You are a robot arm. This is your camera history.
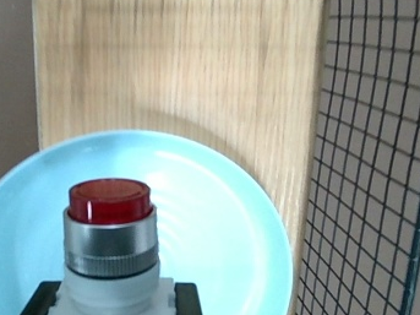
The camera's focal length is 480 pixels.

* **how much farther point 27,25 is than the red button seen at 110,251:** 244 mm
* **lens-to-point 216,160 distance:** 245 mm
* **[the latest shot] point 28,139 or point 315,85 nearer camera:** Point 315,85
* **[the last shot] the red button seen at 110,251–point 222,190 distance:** 143 mm
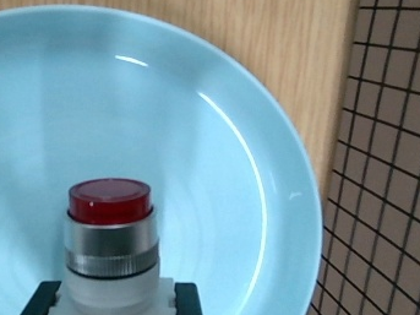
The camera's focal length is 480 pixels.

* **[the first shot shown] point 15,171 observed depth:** 222 mm
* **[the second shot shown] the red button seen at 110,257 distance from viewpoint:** 124 mm
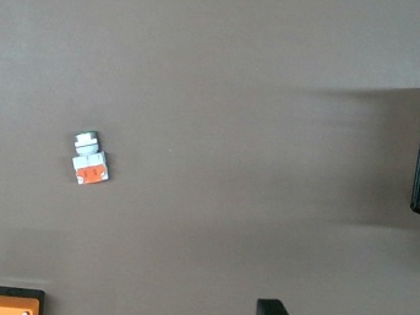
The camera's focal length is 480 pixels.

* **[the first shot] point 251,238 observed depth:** 275 mm
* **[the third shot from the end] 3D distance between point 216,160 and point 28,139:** 219 mm
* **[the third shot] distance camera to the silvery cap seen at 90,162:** 565 mm
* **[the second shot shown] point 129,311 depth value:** 129 mm
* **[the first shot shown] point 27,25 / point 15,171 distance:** 193 mm
